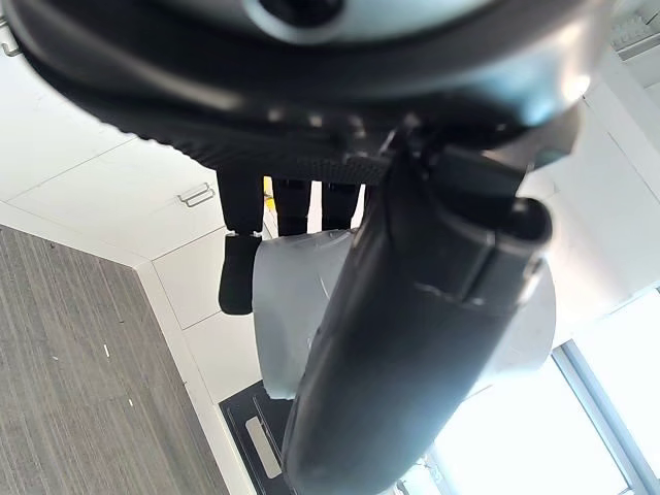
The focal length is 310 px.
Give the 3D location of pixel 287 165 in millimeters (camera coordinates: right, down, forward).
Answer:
(-15, -25, 85)

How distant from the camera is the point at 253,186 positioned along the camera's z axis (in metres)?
0.123

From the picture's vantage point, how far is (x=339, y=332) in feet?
0.197

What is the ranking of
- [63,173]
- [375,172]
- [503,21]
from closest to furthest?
[503,21] < [375,172] < [63,173]

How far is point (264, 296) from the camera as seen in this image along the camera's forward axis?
11.2 centimetres

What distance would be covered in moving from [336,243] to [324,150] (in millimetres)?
59

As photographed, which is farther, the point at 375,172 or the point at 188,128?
the point at 375,172

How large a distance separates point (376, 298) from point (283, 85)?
0.039 m

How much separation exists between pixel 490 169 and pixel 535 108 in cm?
1.8

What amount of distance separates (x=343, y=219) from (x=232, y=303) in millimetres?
63

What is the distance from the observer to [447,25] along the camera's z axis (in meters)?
0.048

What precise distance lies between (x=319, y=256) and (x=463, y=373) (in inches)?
2.71

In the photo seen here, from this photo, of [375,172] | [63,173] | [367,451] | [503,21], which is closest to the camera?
[503,21]

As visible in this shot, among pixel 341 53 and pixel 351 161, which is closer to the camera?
pixel 341 53

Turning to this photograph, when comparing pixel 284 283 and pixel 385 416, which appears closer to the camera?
pixel 385 416

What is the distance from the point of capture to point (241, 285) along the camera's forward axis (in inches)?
5.44

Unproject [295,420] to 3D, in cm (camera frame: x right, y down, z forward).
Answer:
(-1.2, 3.8, 7.6)

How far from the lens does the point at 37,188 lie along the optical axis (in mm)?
1003

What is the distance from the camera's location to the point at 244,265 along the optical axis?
0.453 ft

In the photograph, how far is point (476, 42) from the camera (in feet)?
0.158

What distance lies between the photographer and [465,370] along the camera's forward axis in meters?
0.061

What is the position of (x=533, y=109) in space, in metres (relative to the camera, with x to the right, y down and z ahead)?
(0.034, -0.027, 0.057)
